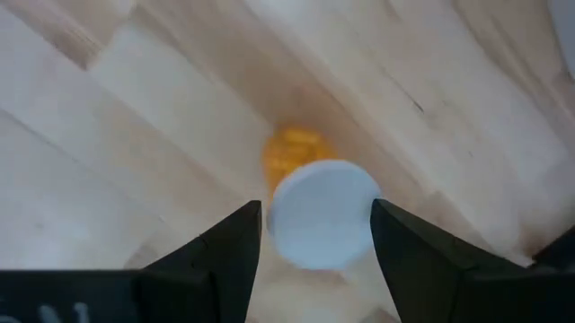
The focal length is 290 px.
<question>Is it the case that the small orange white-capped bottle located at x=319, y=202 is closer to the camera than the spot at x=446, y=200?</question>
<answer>Yes</answer>
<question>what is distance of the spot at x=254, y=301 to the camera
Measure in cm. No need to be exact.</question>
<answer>I'd say 20 centimetres.</answer>
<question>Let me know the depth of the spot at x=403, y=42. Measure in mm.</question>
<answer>That's 152 millimetres.</answer>
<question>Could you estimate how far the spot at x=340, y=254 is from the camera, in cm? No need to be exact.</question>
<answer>I'd say 12 centimetres.</answer>
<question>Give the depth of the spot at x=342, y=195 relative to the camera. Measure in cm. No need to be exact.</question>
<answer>It's about 11 centimetres away.</answer>
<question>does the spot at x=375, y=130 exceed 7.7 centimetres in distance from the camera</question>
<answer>Yes</answer>
